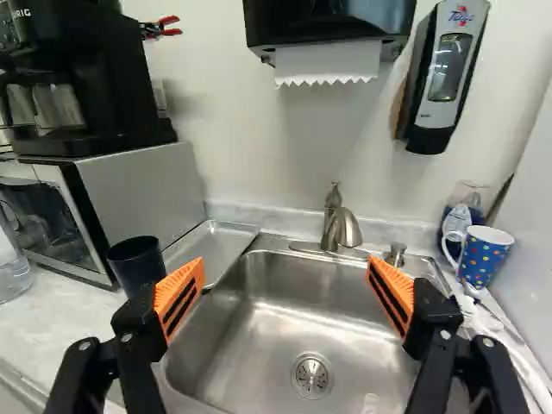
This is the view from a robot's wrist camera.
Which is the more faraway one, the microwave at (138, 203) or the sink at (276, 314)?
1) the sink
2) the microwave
1
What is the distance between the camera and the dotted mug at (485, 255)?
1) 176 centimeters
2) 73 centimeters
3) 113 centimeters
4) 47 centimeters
4
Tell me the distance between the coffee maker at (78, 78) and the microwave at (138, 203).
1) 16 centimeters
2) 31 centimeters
2
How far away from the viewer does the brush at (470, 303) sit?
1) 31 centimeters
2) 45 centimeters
2
